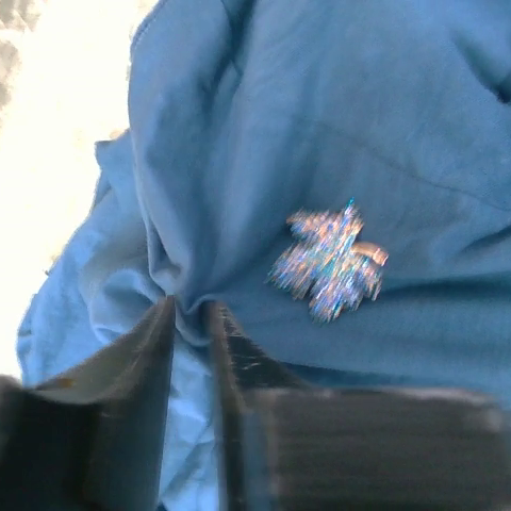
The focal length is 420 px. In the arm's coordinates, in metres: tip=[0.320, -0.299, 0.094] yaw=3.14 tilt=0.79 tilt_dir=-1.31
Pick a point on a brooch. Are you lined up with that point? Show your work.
Brooch: at (329, 266)
Spot straight below the gripper: (202, 300)
Error right in the image ≈ 0.048 m
Error up in the image ≈ 0.011 m
Image right, in the arm's axes = (cos(yaw), sin(yaw)) = (cos(3.14), sin(3.14)) = (-1.000, 0.002)
Image up, in the arm's axes = (-sin(yaw), cos(yaw)) = (-0.002, -1.000)
Move = error right × image right + error up × image up = 0.048 × (-1.000, 0.002) + 0.011 × (-0.002, -1.000) = (-0.048, -0.011) m
New position = tip + move = (0.320, -0.299) + (-0.048, -0.011) = (0.272, -0.310) m
Length of the move = √((-0.048)² + (-0.011)²) = 0.049 m
Lined up (within 0.02 m)? 0.049 ≥ 0.02, so no
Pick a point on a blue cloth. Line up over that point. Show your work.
Blue cloth: at (275, 106)
Spot straight below the gripper: (202, 300)
Error right in the image ≈ 0.024 m
Error up in the image ≈ 0.076 m
Image right, in the arm's axes = (cos(yaw), sin(yaw)) = (cos(3.14), sin(3.14)) = (-1.000, 0.002)
Image up, in the arm's axes = (-sin(yaw), cos(yaw)) = (-0.002, -1.000)
Move = error right × image right + error up × image up = 0.024 × (-1.000, 0.002) + 0.076 × (-0.002, -1.000) = (-0.024, -0.076) m
New position = tip + move = (0.320, -0.299) + (-0.024, -0.076) = (0.296, -0.375) m
Length of the move = √((-0.024)² + (-0.076)²) = 0.080 m
Lined up before the move (within 0.02 m)? 0.080 ≥ 0.02, so no
